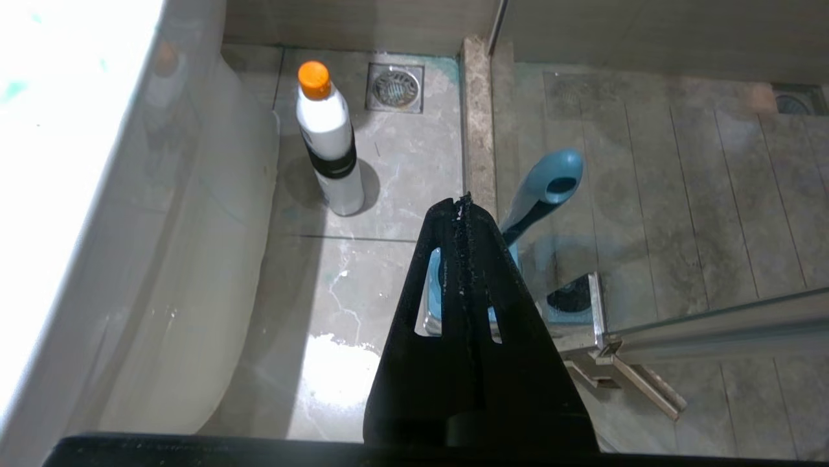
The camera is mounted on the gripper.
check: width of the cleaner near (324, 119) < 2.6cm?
no
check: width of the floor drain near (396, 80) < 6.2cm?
no
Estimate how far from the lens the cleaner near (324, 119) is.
About 44.9cm from the camera.
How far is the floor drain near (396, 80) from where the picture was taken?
75.7cm or so.
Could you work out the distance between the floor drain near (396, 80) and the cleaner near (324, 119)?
Straight line: 35.0cm.
